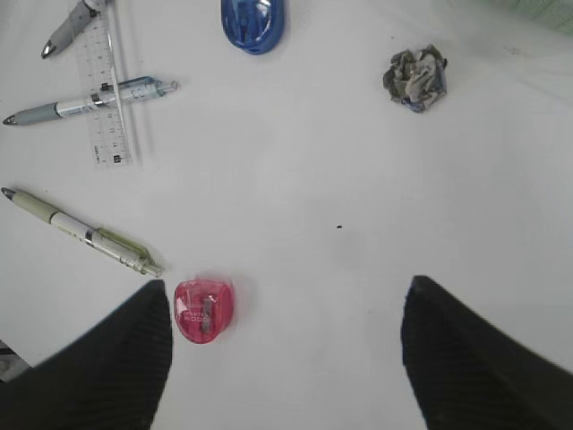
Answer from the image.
Please find the distance between the pink sharpener and the gripper's fingertips.
A: 0.186 meters B: 0.111 meters

A: 0.186 meters

